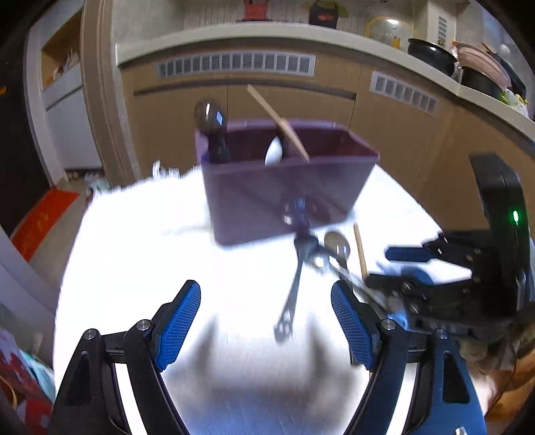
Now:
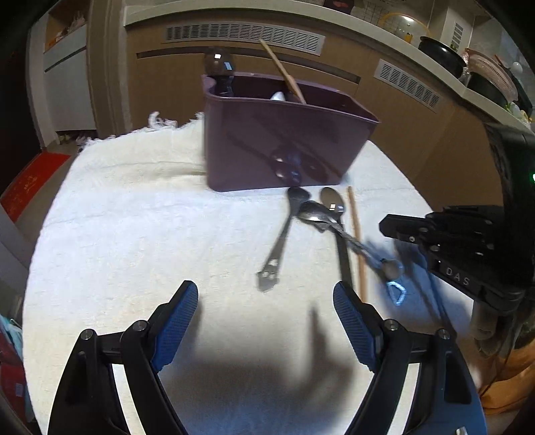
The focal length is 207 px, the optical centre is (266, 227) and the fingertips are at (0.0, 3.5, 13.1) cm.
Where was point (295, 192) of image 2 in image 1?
[301, 242]
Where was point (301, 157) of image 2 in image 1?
[305, 201]
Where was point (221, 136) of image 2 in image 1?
[222, 201]
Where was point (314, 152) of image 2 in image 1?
[319, 193]
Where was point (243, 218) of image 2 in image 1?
[253, 272]
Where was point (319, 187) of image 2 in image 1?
[326, 229]
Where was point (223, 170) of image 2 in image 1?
[228, 228]
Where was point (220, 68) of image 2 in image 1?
[212, 123]
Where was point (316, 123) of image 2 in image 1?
[317, 170]
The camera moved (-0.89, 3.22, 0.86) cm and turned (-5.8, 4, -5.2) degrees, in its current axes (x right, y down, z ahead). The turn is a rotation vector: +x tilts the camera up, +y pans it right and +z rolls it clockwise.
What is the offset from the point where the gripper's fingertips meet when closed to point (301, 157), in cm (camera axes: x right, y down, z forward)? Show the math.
Same point in image 1: (305, 201)
Lens distortion: too large to triangulate
Depth ≈ 20.9 cm
Right of the camera ≈ 3.7 cm
Down from the camera ≈ -7.5 cm
From the fingertips = (right, down, depth) − fingertips = (3.7, -7.5, 20.9) − (0.0, 3.5, 13.1) = (3.7, -11.0, 7.8) cm
Would the fingertips close on that exact spot? no
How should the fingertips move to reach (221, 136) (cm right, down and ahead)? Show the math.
Same point in image 1: (222, 201)
Lens distortion: too large to triangulate
Depth ≈ 16.0 cm
Right of the camera ≈ -3.8 cm
Down from the camera ≈ -7.8 cm
From the fingertips = (right, down, depth) − fingertips = (-3.8, -7.8, 16.0) − (0.0, 3.5, 13.1) = (-3.8, -11.3, 2.9) cm
Would the fingertips close on that exact spot? no
